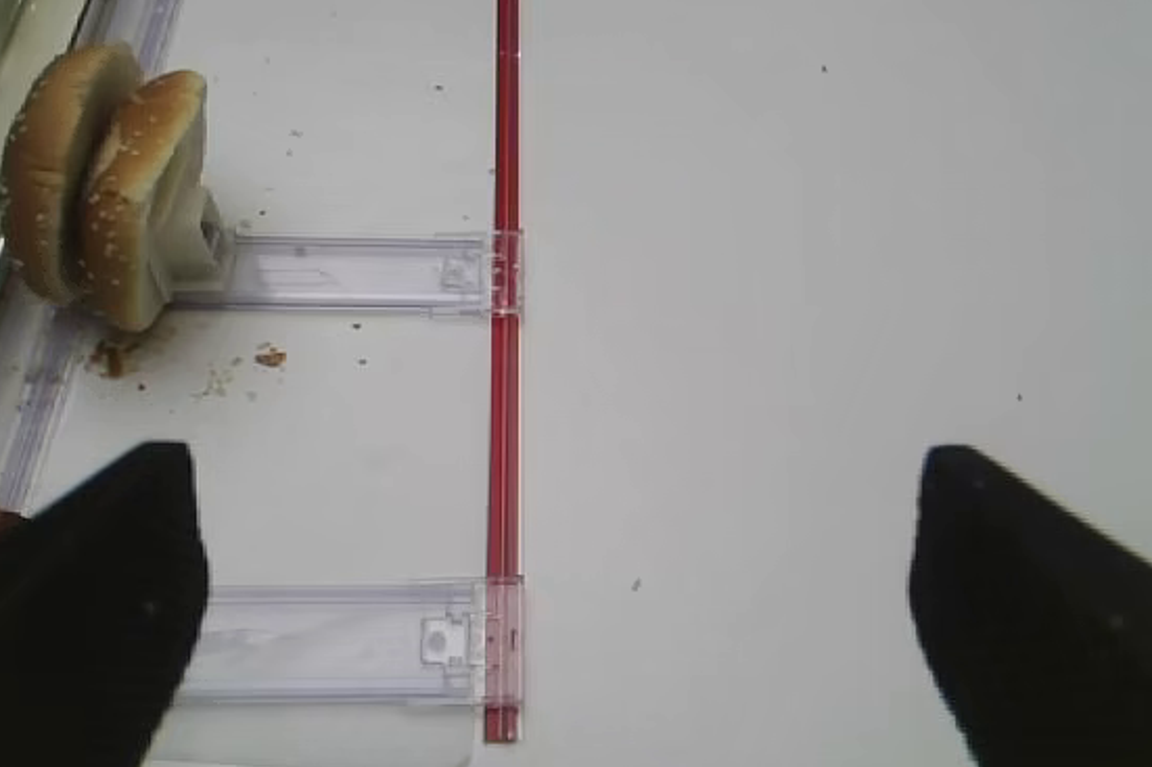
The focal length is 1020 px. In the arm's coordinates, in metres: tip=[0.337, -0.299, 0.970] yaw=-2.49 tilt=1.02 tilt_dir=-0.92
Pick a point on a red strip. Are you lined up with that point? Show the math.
Red strip: pixel (504, 423)
Going straight down, the gripper lands: below the image
Offset right in the image ≈ -0.015 m
Offset up in the image ≈ 0.122 m
Image right, in the arm's axes = (cos(yaw), sin(yaw)) = (cos(-2.49), sin(-2.49)) = (-0.795, -0.606)
Image up, in the arm's axes = (-sin(yaw), cos(yaw)) = (0.606, -0.795)
Move = offset right × image right + offset up × image up = -0.015 × (-0.795, -0.606) + 0.122 × (0.606, -0.795) = (0.086, -0.088) m
Goal = tip + move = (0.337, -0.299) + (0.086, -0.088) = (0.423, -0.387) m
Length of the move = √(0.086² + (-0.088)²) = 0.123 m
Lined up (within 0.02 m)? 0.123 ≥ 0.02, so no
